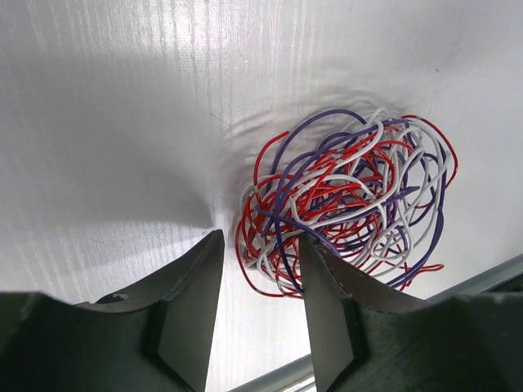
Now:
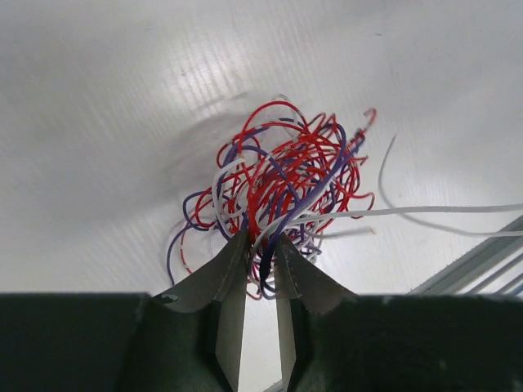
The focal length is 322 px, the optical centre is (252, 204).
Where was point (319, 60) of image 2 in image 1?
[371, 78]
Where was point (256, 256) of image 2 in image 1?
moved
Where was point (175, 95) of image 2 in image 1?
[180, 39]
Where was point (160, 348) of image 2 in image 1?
on the gripper
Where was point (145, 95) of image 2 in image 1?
[132, 17]
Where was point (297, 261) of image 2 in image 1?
on the gripper
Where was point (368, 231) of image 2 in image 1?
hidden
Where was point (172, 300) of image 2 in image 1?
on the gripper
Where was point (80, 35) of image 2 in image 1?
out of view
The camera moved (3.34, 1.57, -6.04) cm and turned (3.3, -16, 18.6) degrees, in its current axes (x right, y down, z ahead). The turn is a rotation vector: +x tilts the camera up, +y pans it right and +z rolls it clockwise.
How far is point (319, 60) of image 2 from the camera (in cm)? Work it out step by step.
Same point in image 1: (371, 78)
Lens distortion: small
Without the rotation = (371, 78) rotated by (-3.3, 16, -18.6) degrees = (429, 33)
Shift in x = 429 - 319 = 110 px
Pixels from centre = 429 - 252 = 177 px
Depth = (focal length * move right - pixels from centre * move ahead) / shift = (322 * 3.34 - 177 * (-6.04)) / 110 = (1075.48 - (-1069.08)) / 110 = 2144.56 / 110 = 19.5 cm
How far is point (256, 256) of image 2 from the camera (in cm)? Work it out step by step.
Same point in image 1: it moved, so can't triangulate
Depth: about 14.1 cm
